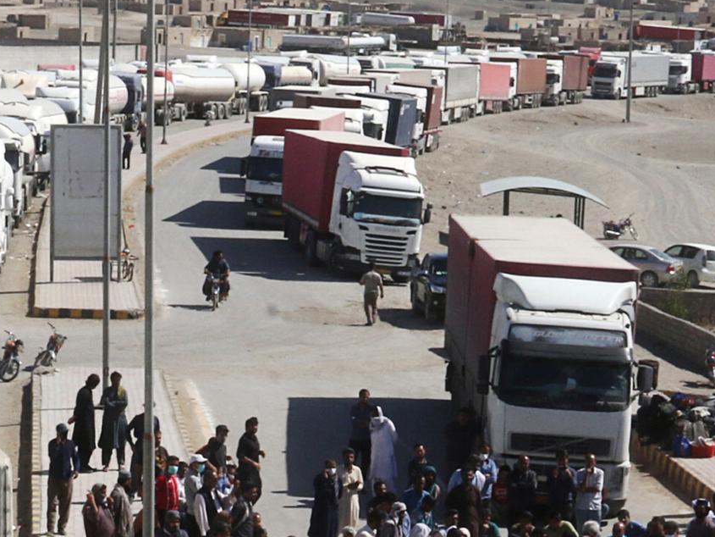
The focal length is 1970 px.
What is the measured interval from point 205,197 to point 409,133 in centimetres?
1072

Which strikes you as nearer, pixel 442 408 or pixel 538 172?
pixel 442 408

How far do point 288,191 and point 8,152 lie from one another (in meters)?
7.68

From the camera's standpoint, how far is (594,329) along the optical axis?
24.5 m

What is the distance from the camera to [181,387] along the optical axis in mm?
32322

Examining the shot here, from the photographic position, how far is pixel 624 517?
892 inches

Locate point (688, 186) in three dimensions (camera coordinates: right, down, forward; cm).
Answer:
(1266, -310, 7922)

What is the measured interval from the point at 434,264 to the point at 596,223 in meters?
24.0

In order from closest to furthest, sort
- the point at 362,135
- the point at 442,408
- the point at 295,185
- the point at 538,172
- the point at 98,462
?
the point at 98,462
the point at 442,408
the point at 295,185
the point at 362,135
the point at 538,172

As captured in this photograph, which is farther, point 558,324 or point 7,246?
point 7,246

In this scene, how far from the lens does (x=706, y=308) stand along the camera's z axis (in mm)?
46715

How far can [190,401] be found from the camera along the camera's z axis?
3112 cm

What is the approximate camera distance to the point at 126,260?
1794 inches

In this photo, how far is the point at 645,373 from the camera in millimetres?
25639

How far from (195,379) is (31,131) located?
27248mm

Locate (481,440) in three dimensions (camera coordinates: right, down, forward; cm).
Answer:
(158, 223, 2587)

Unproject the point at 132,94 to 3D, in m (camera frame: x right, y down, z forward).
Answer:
(-8.55, -6.65, 75.25)

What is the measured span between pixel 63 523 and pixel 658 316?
20856 mm

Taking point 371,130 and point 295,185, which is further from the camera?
point 371,130

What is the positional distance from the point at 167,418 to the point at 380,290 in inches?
502

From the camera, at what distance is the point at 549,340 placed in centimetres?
2440

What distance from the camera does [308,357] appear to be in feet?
119

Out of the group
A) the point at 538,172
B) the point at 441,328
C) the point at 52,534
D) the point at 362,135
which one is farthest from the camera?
the point at 538,172
